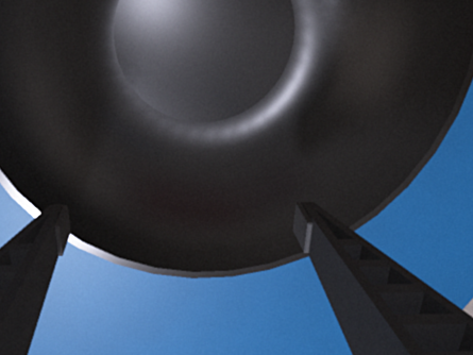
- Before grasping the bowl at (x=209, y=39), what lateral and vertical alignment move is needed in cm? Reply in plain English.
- Move 1.3 cm right and 5.8 cm up to align with the bowl.
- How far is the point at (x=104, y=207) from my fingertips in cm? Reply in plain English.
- It measures 3.6 cm.
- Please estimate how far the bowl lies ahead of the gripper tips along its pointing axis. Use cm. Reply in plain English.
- Approx. 4.6 cm.
